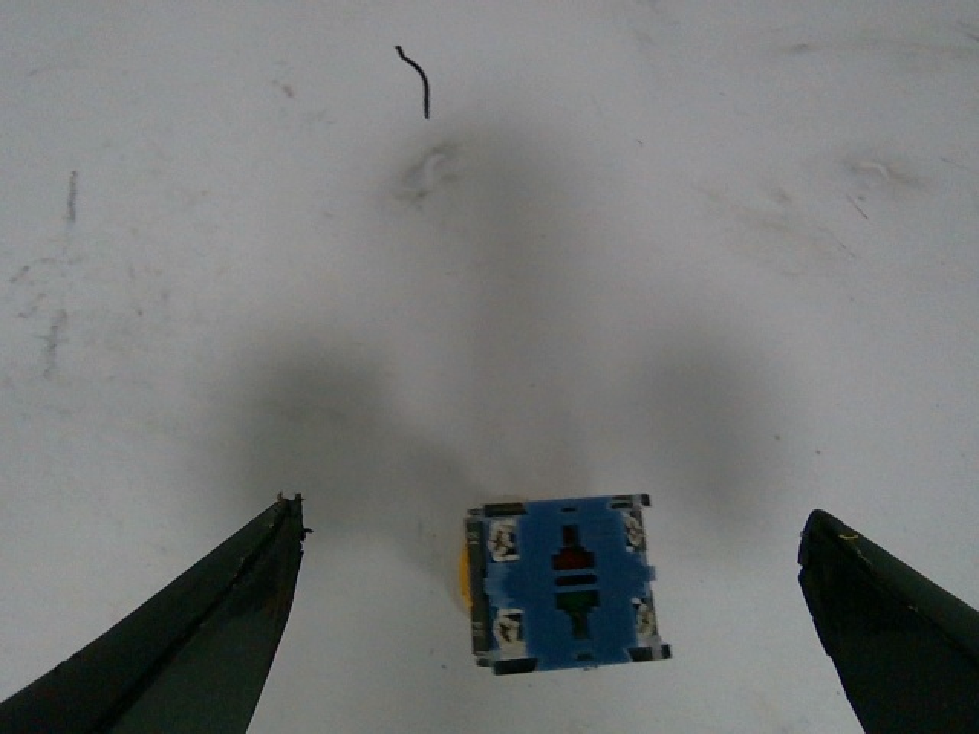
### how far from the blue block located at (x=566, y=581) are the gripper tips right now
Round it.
2cm

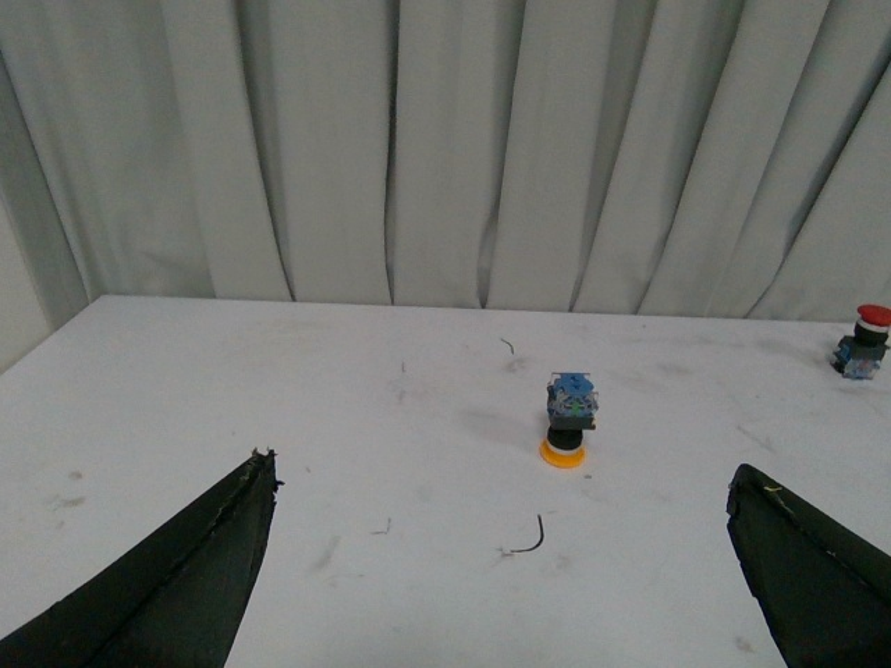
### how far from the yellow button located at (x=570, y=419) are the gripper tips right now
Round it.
35cm

